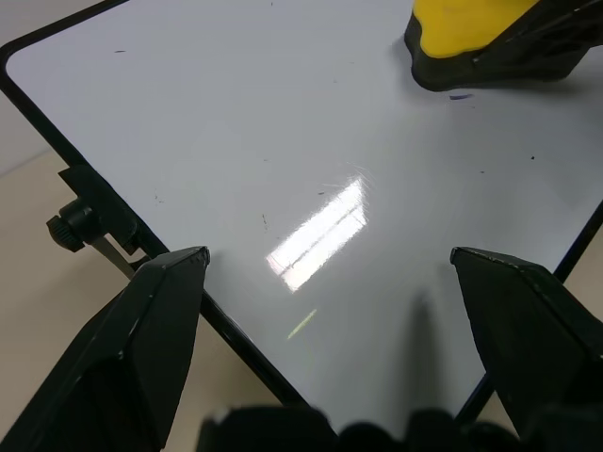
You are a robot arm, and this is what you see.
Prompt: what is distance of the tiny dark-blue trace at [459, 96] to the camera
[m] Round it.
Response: About 0.15 meters

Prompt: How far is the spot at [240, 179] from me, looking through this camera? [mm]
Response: About 126 millimeters

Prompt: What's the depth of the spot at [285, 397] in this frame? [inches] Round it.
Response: About 4 inches

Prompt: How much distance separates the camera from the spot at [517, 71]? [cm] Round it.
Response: About 15 centimeters

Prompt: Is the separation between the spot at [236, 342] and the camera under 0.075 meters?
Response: No

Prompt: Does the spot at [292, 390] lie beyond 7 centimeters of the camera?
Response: Yes

